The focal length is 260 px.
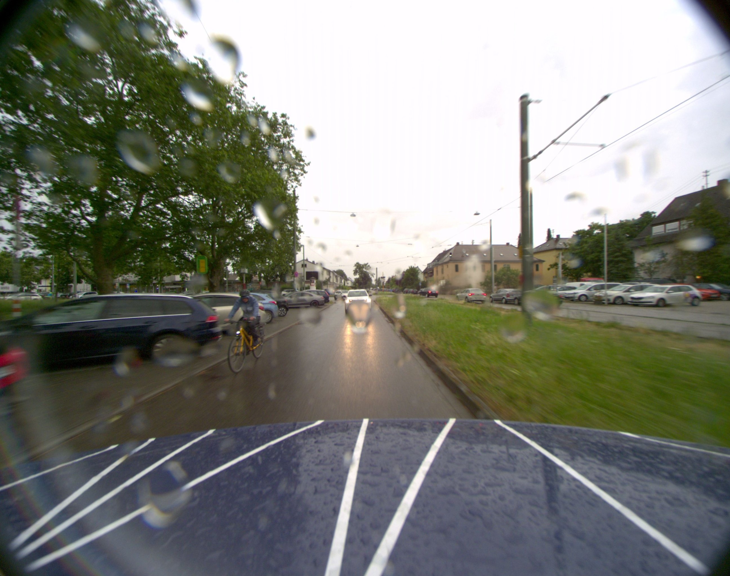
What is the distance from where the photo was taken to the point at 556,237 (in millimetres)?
60427

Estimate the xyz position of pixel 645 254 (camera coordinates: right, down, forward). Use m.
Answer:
(34.79, -4.55, 31.97)

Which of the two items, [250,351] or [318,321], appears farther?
[318,321]

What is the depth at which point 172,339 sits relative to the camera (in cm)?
581

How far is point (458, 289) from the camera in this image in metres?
52.5

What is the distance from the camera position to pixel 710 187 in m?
32.7

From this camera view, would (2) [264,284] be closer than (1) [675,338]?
No

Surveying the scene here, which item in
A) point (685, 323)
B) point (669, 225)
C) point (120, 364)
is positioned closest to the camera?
point (120, 364)

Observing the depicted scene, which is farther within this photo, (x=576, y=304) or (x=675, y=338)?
(x=576, y=304)

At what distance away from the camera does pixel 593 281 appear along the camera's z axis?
28.2 m

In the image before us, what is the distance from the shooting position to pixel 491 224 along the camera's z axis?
39.5 m

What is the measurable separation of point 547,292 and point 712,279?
22746 millimetres

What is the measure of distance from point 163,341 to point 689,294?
95.2ft

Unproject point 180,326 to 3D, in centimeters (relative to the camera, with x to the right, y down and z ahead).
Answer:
(-412, 79, 570)

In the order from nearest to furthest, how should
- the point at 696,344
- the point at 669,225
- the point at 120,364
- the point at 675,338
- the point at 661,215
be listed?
the point at 120,364, the point at 696,344, the point at 675,338, the point at 669,225, the point at 661,215

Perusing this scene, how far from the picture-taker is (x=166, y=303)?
5802 mm

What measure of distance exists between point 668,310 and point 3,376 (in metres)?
26.0

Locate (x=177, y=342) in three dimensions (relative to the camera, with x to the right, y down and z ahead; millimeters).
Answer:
(-4278, 1162, 5807)

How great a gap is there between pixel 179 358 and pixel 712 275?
43962 mm

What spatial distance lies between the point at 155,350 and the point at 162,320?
148cm

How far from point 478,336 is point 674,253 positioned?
39.7 meters

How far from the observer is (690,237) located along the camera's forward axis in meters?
27.3

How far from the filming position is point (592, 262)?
39077 millimetres
